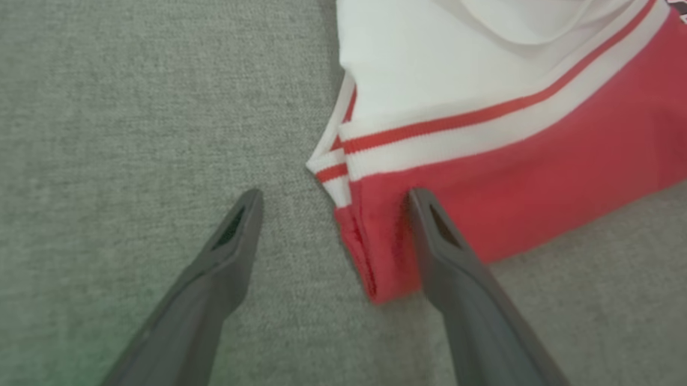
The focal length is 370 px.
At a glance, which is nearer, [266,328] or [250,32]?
[266,328]

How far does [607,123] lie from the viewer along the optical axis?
0.139 m

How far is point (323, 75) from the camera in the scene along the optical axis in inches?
5.05

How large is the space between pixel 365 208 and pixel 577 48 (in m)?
0.122

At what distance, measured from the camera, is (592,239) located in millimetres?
131

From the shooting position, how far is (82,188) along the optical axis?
0.093 meters

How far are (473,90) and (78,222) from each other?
0.427ft

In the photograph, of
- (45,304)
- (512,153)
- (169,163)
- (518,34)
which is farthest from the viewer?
(518,34)

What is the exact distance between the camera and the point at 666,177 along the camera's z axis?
5.99 inches

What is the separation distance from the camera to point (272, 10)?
0.137 meters

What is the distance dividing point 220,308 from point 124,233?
0.117ft

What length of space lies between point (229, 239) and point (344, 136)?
0.046m

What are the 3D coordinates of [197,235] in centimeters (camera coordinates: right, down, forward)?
(-3.9, 1.1, 9.5)

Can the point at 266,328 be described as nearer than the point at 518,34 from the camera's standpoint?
Yes

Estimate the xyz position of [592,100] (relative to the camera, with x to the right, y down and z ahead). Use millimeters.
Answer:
(97, -36, 142)

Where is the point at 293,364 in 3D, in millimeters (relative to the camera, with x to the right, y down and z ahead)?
(-12, 43, 90)

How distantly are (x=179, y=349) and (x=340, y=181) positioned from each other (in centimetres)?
6.2

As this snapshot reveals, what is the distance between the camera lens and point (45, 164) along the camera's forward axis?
0.093 meters

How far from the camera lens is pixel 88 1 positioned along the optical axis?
0.392 ft

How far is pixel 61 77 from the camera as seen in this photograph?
10.4 cm

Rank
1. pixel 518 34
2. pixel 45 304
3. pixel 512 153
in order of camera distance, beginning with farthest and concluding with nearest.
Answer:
pixel 518 34 > pixel 512 153 > pixel 45 304

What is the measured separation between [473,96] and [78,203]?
12.5cm

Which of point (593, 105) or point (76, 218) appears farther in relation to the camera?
point (593, 105)
